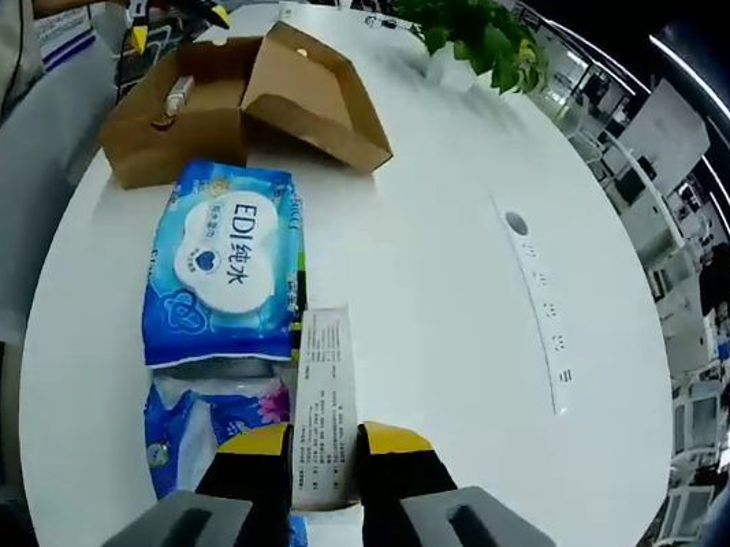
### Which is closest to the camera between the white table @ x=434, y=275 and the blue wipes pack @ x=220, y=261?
The blue wipes pack.

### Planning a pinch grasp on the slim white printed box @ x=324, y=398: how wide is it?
Roughly 2.6 centimetres.

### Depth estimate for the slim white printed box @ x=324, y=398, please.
Roughly 12.4 centimetres.

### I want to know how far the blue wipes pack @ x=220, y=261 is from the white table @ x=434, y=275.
Roughly 19.3 centimetres.

